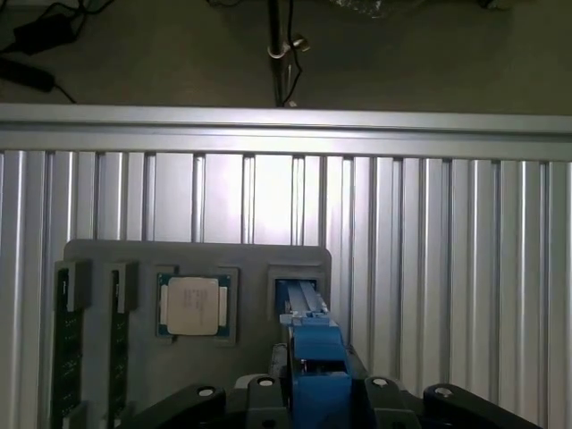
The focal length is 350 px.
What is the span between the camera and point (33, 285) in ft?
0.894

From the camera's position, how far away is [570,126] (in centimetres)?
28.2

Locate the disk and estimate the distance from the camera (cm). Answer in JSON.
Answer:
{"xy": [313, 355], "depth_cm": 10.9}

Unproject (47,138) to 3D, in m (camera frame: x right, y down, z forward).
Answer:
(-0.188, -0.063, 0.276)

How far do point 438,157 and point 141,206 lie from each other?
9.43 inches

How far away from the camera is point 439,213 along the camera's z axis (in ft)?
0.920

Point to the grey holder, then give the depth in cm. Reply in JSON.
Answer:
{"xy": [258, 260], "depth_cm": 26.8}

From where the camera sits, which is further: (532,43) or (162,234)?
(532,43)

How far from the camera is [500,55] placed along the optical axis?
3.721 ft

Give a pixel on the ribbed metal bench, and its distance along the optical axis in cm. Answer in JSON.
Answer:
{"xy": [430, 268], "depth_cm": 27.8}

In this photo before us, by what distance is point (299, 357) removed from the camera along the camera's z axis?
0.358ft

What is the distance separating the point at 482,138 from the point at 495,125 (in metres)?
0.014

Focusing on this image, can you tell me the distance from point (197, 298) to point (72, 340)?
0.099m

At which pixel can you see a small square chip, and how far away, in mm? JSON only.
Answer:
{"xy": [194, 305], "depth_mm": 254}

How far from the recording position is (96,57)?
3.620 ft

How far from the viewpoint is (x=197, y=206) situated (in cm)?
27.8

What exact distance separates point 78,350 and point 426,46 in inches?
48.89

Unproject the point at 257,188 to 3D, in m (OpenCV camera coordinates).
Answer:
(-0.022, -0.024, 0.278)

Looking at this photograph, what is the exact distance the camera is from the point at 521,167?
28.3 centimetres

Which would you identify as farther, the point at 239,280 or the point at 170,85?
the point at 170,85
